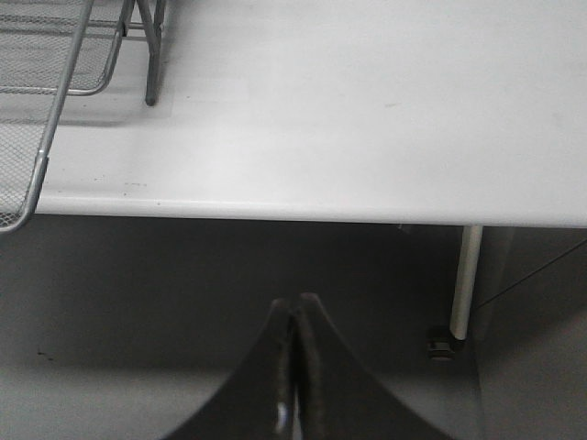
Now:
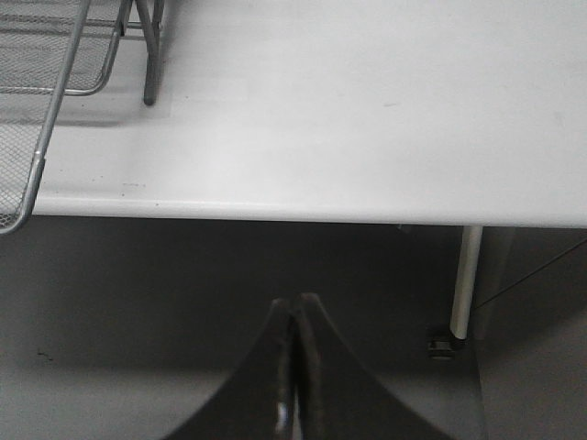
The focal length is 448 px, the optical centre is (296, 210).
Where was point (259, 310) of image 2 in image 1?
[259, 310]
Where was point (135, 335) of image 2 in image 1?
[135, 335]
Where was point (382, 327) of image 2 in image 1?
[381, 328]
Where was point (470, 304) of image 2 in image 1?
[470, 305]
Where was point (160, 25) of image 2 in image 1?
[162, 25]
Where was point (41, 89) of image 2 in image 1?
[44, 89]
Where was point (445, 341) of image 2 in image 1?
[444, 342]
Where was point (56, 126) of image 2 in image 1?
[59, 126]
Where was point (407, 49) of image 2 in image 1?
[407, 51]
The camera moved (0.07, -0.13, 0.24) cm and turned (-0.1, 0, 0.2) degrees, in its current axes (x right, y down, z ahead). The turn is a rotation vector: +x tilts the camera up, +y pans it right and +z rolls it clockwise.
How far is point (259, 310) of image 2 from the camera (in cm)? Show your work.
Same point in image 1: (259, 310)
Lens distortion: small
With the camera's turn undone = (259, 310) rotated by (0.1, 0, -0.2) degrees = (259, 309)
Parallax in y = 309 - 310 = -1 px, too small to triangulate
Depth: about 105.4 cm
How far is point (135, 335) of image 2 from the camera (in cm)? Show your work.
Same point in image 1: (135, 335)
Lens distortion: small
With the camera's turn undone = (135, 335) rotated by (0.1, 0, -0.2) degrees = (136, 335)
Parallax in x = 136 - 135 = 1 px, too small to triangulate
Depth: about 102.6 cm
